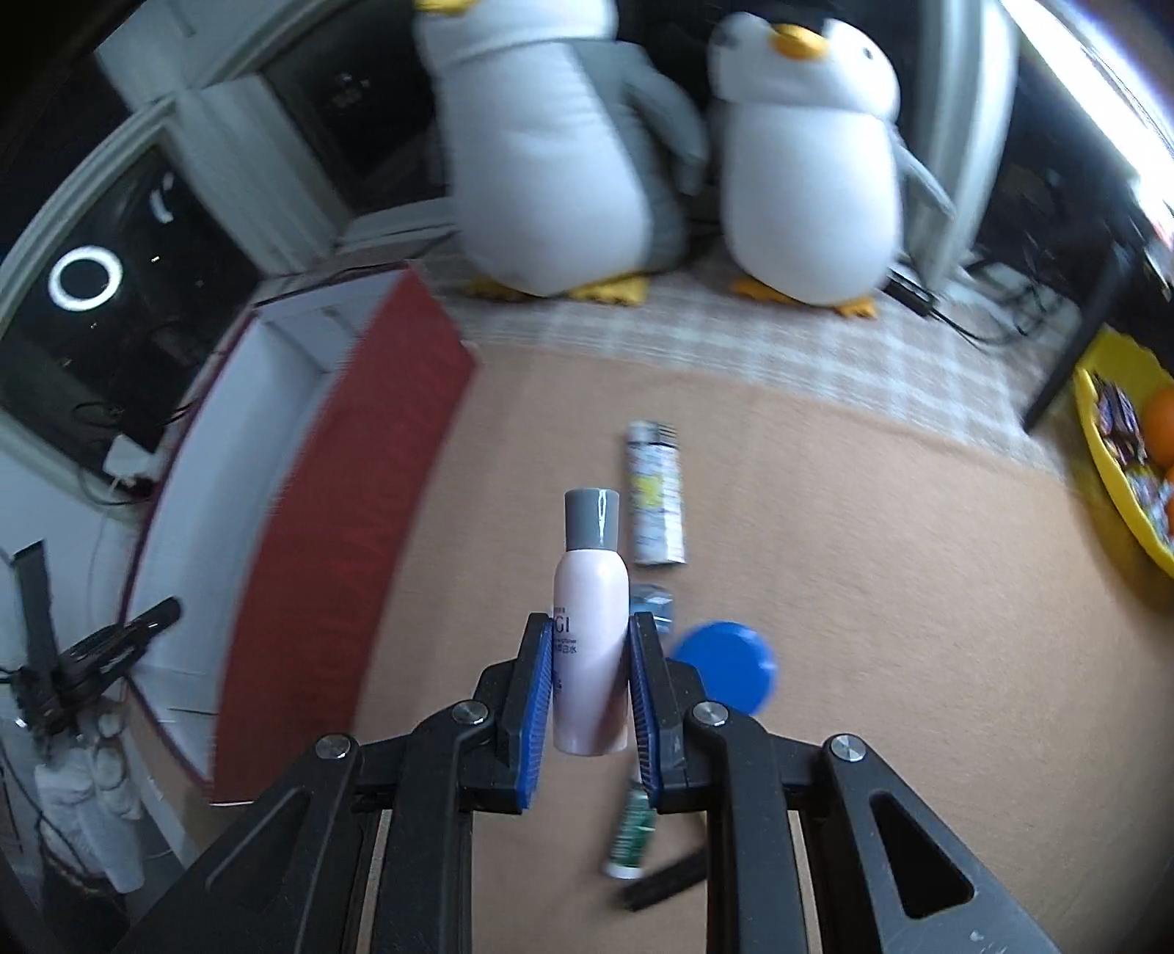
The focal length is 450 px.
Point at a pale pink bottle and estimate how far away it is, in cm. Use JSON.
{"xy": [591, 646], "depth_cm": 11.0}
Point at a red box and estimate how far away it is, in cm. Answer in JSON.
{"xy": [323, 528], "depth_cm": 19.9}
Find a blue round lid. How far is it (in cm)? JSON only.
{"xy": [727, 665], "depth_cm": 18.8}
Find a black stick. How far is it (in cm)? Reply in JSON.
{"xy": [665, 885], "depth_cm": 15.2}
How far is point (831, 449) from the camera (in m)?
0.229
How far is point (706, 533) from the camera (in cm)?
22.8
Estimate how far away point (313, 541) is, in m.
0.193
